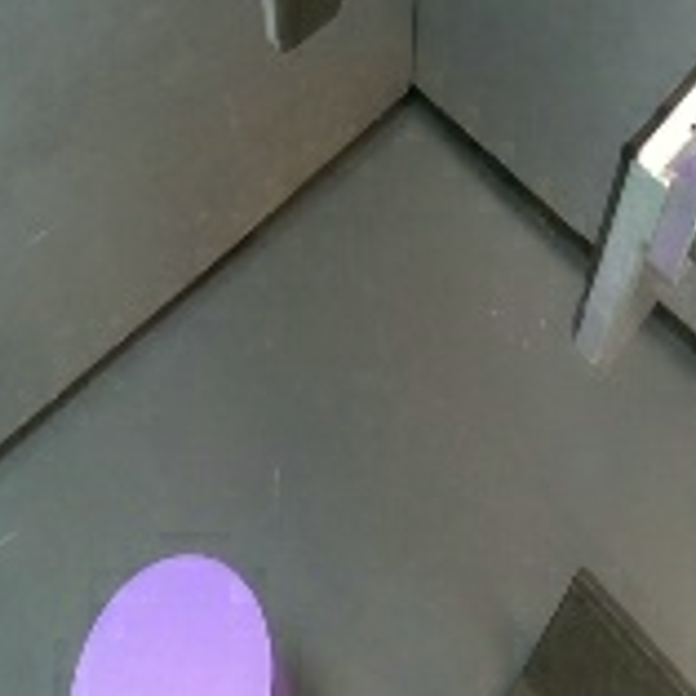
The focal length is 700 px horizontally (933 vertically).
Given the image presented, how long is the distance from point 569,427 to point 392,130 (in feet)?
0.552

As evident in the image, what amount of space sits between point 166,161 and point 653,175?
0.276 meters

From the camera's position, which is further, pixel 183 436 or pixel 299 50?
pixel 299 50

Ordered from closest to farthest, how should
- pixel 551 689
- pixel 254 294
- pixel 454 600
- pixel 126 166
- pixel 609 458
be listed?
pixel 551 689 → pixel 454 600 → pixel 609 458 → pixel 126 166 → pixel 254 294

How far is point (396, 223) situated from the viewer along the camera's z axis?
370 millimetres

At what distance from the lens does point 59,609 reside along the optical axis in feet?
0.963

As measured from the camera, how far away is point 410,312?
0.345m

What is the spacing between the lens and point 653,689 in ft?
0.767

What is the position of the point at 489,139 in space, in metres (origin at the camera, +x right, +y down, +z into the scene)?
(0.079, -0.087, 0.376)

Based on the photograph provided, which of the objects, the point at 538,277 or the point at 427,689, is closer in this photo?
the point at 427,689

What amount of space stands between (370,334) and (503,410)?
0.229 feet

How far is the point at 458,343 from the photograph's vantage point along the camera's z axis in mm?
336

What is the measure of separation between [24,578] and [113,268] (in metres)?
0.108

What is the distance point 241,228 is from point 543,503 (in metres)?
0.182

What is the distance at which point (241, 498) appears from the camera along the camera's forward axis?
309mm

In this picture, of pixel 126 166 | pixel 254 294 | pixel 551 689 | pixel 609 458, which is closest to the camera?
pixel 551 689

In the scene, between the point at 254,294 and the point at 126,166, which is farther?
the point at 254,294

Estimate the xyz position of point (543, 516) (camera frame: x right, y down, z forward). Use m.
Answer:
(0.084, 0.054, 0.297)

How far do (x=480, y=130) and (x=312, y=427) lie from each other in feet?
0.521

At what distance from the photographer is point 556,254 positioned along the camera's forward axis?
355mm

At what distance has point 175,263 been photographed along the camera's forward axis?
34.8 cm

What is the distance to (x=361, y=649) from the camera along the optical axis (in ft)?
0.914

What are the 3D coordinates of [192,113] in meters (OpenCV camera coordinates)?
(-0.076, -0.088, 0.344)
